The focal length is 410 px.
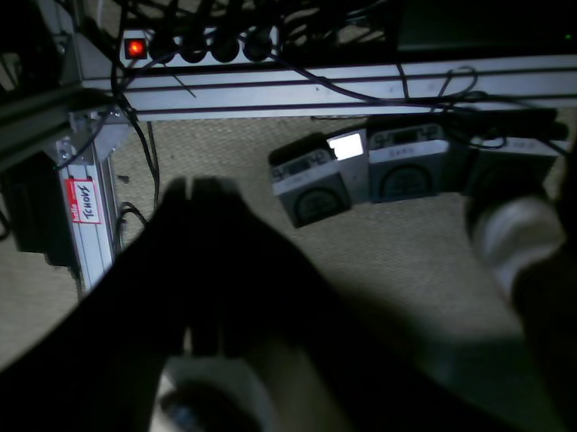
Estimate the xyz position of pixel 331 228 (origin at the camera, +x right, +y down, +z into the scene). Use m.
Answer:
(0.058, 0.019, 0.621)

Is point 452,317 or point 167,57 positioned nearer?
point 167,57

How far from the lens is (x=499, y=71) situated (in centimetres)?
44.6

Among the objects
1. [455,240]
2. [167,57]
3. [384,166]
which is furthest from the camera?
[455,240]

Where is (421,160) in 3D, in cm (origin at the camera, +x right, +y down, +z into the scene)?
(15.7, -6.6, 54.2)

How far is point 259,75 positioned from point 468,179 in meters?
0.290

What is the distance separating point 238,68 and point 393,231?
32.6 cm

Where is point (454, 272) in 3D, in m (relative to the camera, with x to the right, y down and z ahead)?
(0.236, 0.084, 0.656)

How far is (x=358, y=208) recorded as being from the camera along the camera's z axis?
24.03 inches

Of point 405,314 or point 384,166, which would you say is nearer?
point 384,166

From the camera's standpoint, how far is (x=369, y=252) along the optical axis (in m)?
0.638

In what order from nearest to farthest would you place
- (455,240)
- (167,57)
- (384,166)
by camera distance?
1. (167,57)
2. (384,166)
3. (455,240)

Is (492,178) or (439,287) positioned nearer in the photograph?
(492,178)

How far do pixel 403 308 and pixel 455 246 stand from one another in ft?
0.409

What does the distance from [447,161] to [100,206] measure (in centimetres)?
45.6

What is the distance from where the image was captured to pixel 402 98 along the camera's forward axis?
1.518ft

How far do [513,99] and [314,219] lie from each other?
0.257 metres

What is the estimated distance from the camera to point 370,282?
0.660m

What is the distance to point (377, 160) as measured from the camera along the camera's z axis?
544mm

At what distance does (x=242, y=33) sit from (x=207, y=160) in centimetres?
20.4

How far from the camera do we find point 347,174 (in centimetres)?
56.3

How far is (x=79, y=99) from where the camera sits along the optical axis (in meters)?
0.444

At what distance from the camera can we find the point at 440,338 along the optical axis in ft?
2.323
